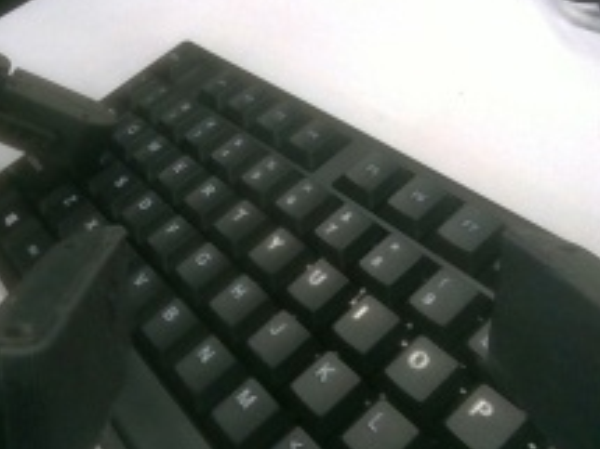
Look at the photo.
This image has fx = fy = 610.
[request] Estimate the camera's range to the surface at (361, 124). Answer in a sentence.
[reply] The z-distance from the camera to the surface at (361, 124) is 24.7 cm.
[request] What's the as-the-crow-flies distance from the surface at (193, 310) to the surface at (219, 416)? Answer in a sentence.
[reply] Going straight from the surface at (193, 310) to the surface at (219, 416) covers 4.0 cm.
[request] How far is the surface at (397, 310) from where the picture was taken? Answer in a sentence.
[reply] The camera sees the surface at (397, 310) at a depth of 16.5 cm.
[request] Of the surface at (101, 313) and the surface at (219, 416), which has the smaller depth? Answer in a sentence.
[reply] Comparing the surface at (101, 313) with the surface at (219, 416), the nearer to the camera is the surface at (101, 313).
[request] What distance separates the surface at (241, 400) from the camera? Answer in a sentence.
[reply] The picture puts the surface at (241, 400) at a depth of 15.5 cm.
[request] What's the camera's distance to the surface at (202, 196)? Answer in a sentence.
[reply] The z-distance from the camera to the surface at (202, 196) is 20.7 cm.
[request] Estimate, in the real 3D scene, the distance from the surface at (241, 400) to the surface at (101, 313). Answer in a sentence.
[reply] The straight-line distance between the surface at (241, 400) and the surface at (101, 313) is 8.0 cm.
